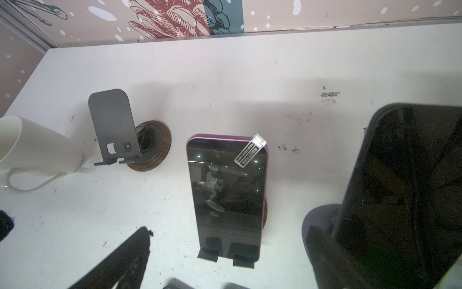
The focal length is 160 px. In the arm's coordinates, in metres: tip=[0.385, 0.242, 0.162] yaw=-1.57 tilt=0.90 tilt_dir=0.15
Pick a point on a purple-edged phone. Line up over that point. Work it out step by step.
Purple-edged phone: at (226, 195)
Where the gripper would land: (242, 227)
Offset right in the picture ≈ -0.012 m
Offset up in the picture ≈ 0.027 m
Picture right, in the arm's axes = (cos(yaw), sin(yaw)) = (cos(-1.57), sin(-1.57)) = (0.001, -1.000)
Picture up, in the arm's axes = (-sin(yaw), cos(yaw)) = (1.000, 0.001)
Move = offset right × picture right + offset up × picture up = -0.012 × (0.001, -1.000) + 0.027 × (1.000, 0.001) = (0.027, 0.012) m
Goal = tip + move = (0.385, 0.242) + (0.027, 0.012) = (0.412, 0.254) m
Length of the move = √(0.027² + 0.012²) = 0.030 m
Lined up before moving (within 0.02 m)? 0.030 ≥ 0.02, so no
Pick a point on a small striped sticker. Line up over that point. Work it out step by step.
Small striped sticker: at (251, 150)
Where the gripper would land: (242, 227)
Offset right in the picture ≈ 0.015 m
Offset up in the picture ≈ 0.055 m
Picture right, in the arm's axes = (cos(yaw), sin(yaw)) = (cos(-1.57), sin(-1.57)) = (0.001, -1.000)
Picture up, in the arm's axes = (-sin(yaw), cos(yaw)) = (1.000, 0.001)
Move = offset right × picture right + offset up × picture up = 0.015 × (0.001, -1.000) + 0.055 × (1.000, 0.001) = (0.055, -0.015) m
Goal = tip + move = (0.385, 0.242) + (0.055, -0.015) = (0.440, 0.227) m
Length of the move = √(0.055² + (-0.015)²) = 0.057 m
Lined up before moving (within 0.02 m)? 0.057 ≥ 0.02, so no
